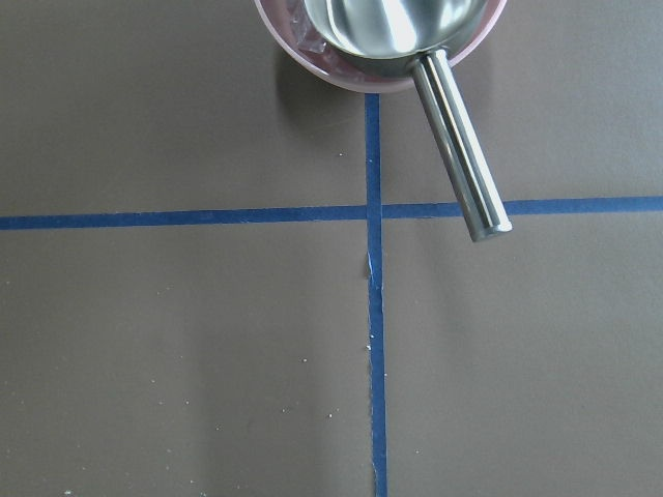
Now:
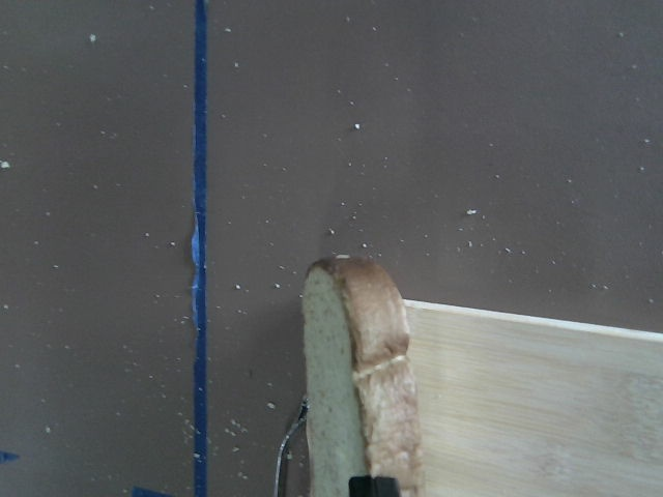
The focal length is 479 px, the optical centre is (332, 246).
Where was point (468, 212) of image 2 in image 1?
[66, 492]
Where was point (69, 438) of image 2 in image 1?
out of view
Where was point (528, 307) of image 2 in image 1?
out of view
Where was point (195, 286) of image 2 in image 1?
out of view
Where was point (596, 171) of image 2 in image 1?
[142, 468]
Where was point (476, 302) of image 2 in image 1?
out of view
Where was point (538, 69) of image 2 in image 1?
[105, 396]
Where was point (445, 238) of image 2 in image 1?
out of view
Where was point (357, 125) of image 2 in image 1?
out of view
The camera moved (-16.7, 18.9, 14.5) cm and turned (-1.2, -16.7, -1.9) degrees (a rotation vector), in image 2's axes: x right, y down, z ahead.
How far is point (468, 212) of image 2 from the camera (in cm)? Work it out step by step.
Match in image 1: (66, 492)
Lens distortion: small
Corrected for the turn = (66, 492) rotated by (1.2, 16.7, 1.9) degrees = (222, 448)
Parallax in x = 222 - 468 = -246 px
Pixels from centre = 222 - 332 = -110 px
Depth = (focal length × move right - pixels from centre × move ahead) / parallax = (479 × (-16.7) - (-110) × 14.5) / (-246) = (-7999.3 - (-1595)) / (-246) = -6404.3 / (-246) = 26.0 cm
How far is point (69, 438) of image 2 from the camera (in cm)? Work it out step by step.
Match in image 1: out of view, so can't triangulate
Estimated depth ≈ 36.7 cm
